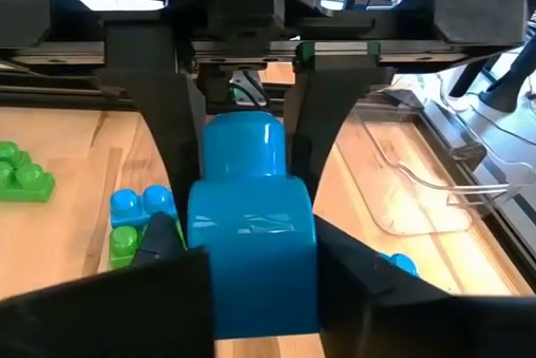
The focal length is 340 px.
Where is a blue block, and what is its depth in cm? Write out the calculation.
Position in the image: (249, 213)
Edge pixels: (242, 111), (259, 336)
Size in the image = sqrt((259 - 242)^2 + (336 - 111)^2) = 226 px
Physical size ≈ 6.3 cm
Depth = focal length * physical size / size in the image = 340 * 6.3 / 226 = 9.5 cm
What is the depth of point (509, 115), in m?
2.44
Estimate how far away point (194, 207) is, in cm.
9.1
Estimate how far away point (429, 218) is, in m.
0.46
